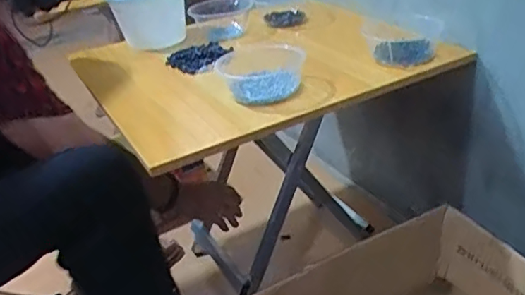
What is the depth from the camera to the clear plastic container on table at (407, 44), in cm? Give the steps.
Edge pixels: (361, 32), (444, 26)
Actual span across the view ≈ 14.8 cm
Apparent span = √((444 − 361)² + (32 − 26)²) = 83 px
Focal length ≈ 540 px
Distance from the camera = focal length × actual span ÷ apparent span = 540 × 14.8 ÷ 83 = 96.3 cm
